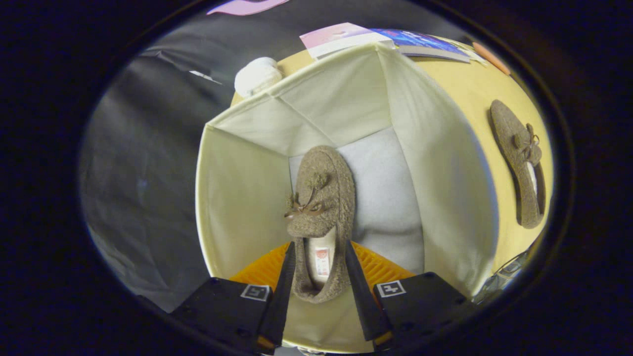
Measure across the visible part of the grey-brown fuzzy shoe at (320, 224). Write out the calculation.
True size ≈ 6.9 cm
Opposite edges: (289, 222), (351, 226)
Size in pixels = √((351 − 289)² + (226 − 222)²) = 62 px
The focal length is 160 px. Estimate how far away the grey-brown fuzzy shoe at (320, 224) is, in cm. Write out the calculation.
Distance from the camera = focal length × true size ÷ size in pixels = 160 × 6.9 ÷ 62 = 17.8 cm
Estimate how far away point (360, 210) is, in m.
0.211
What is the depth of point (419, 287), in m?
0.051
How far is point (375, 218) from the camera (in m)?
0.201
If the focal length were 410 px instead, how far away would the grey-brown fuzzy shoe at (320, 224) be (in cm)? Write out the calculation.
Distance from the camera = focal length × true size ÷ size in pixels = 410 × 6.9 ÷ 62 = 45.6 cm
